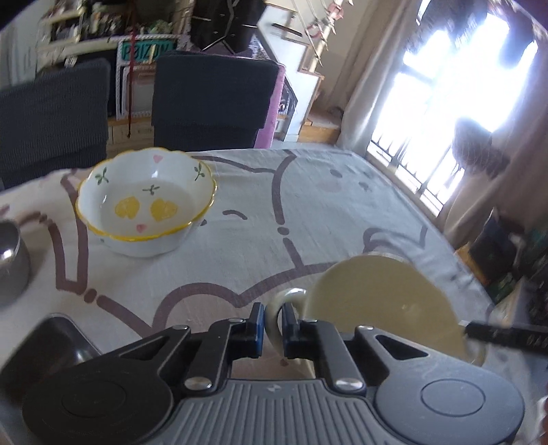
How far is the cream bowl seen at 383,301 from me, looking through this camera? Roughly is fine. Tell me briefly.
Close to 21 cm.

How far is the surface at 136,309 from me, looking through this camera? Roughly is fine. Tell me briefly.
Close to 19 cm.

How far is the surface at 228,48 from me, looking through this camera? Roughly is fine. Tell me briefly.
Close to 129 cm.

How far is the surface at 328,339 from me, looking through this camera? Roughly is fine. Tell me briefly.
Close to 9 cm.

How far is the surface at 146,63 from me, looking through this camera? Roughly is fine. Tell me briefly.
Close to 116 cm.

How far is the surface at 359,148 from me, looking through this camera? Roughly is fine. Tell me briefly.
Close to 251 cm.

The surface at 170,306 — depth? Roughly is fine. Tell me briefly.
Estimated at 21 cm.

